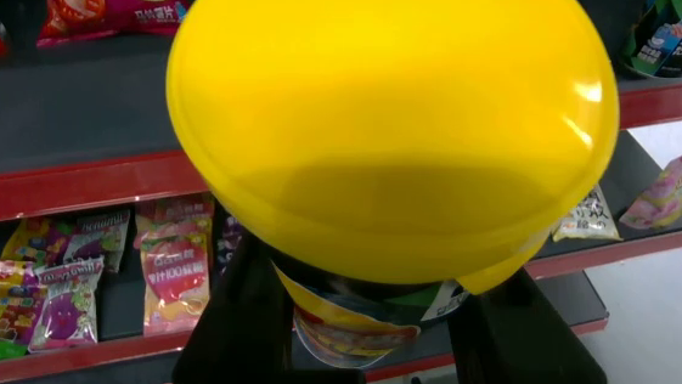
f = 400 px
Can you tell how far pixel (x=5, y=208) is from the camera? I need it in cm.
31.2

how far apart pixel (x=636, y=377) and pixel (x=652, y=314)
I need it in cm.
20.8

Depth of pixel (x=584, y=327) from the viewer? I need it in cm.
107.0

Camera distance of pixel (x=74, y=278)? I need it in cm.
64.6

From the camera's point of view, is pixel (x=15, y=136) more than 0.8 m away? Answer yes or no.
No.

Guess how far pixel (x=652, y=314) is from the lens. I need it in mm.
1174

